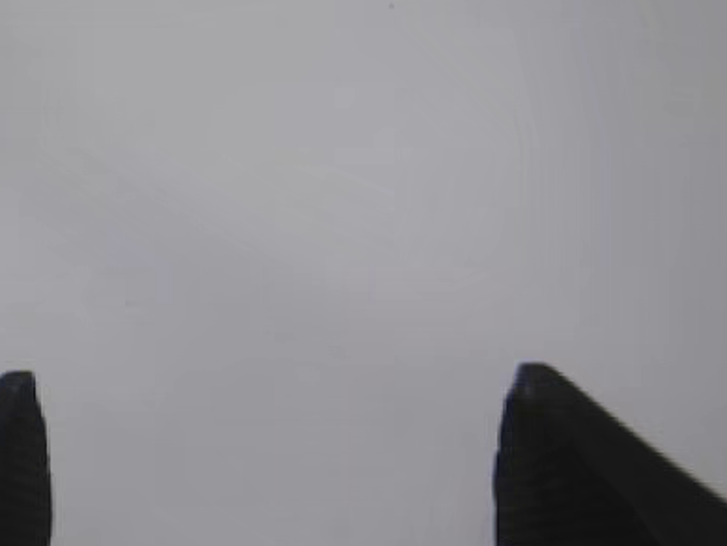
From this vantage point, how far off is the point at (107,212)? 41 cm.
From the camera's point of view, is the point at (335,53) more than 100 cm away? no
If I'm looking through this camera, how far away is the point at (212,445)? Maybe 41 cm.
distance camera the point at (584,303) Roughly 44 cm from the viewpoint.
